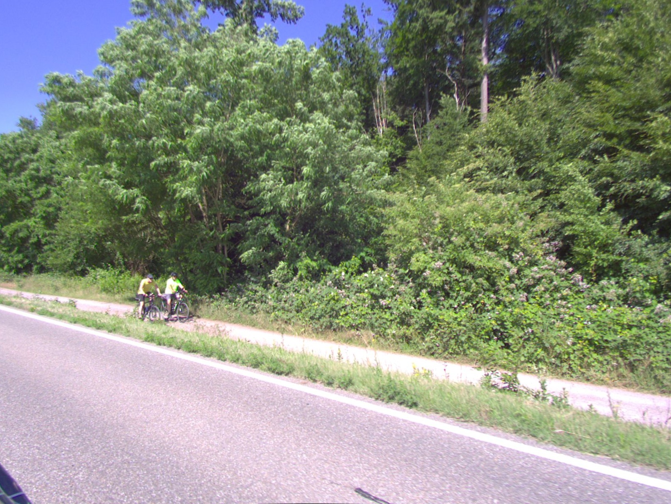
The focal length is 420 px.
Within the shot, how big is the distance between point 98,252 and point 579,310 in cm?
2930

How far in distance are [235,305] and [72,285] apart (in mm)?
19024

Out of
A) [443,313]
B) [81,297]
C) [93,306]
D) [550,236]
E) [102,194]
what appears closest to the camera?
[443,313]

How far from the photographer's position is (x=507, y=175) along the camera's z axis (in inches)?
605

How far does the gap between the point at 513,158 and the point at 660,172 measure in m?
5.07

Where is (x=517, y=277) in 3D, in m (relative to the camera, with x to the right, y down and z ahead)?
(5.08, 0.70, 12.01)

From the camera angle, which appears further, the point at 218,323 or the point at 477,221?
the point at 218,323

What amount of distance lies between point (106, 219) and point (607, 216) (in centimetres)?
1873

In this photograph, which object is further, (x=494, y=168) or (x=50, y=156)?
(x=50, y=156)

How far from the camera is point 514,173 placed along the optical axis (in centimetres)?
1553

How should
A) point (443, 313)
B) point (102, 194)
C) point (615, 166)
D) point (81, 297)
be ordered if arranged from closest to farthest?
1. point (443, 313)
2. point (615, 166)
3. point (102, 194)
4. point (81, 297)

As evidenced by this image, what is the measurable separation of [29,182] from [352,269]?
3015 cm

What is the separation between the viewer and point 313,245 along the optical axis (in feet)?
55.7

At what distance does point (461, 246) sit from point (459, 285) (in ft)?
3.67

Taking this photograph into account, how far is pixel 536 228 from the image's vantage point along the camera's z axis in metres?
12.2

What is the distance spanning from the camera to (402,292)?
484 inches

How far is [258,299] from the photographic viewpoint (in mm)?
15416

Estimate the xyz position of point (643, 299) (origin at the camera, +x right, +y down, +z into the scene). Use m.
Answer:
(7.46, 1.11, 10.57)

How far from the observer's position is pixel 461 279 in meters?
12.2

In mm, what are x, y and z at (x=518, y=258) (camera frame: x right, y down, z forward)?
(5100, 192, 12025)

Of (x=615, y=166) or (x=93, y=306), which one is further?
(x=93, y=306)

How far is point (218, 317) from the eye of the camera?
612 inches

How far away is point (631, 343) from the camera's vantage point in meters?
9.05
